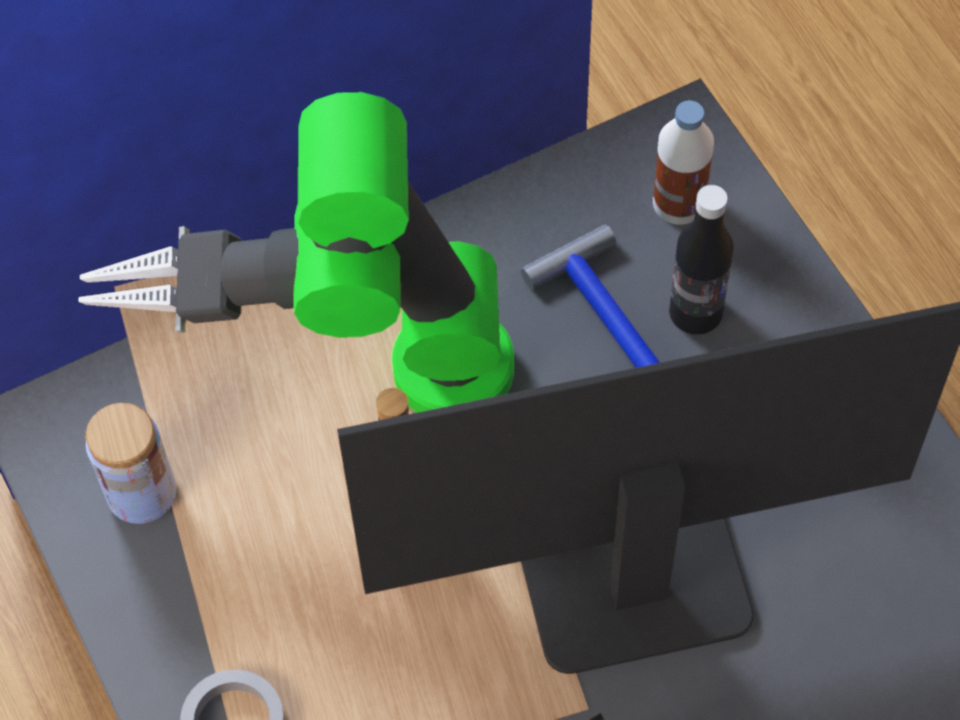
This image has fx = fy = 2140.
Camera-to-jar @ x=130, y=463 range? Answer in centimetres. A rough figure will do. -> approx. 214 cm
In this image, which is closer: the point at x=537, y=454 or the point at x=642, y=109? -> the point at x=537, y=454
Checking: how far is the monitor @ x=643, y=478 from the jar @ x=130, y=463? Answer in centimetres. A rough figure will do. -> approx. 53 cm
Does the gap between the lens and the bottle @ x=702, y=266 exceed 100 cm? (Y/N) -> Y
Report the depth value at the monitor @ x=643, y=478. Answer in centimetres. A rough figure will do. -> approx. 197 cm
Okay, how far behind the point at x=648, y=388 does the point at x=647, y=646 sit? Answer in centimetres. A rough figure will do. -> approx. 34 cm
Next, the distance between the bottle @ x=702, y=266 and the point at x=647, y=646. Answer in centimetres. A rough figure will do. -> approx. 40 cm
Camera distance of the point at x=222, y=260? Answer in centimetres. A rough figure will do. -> approx. 207 cm
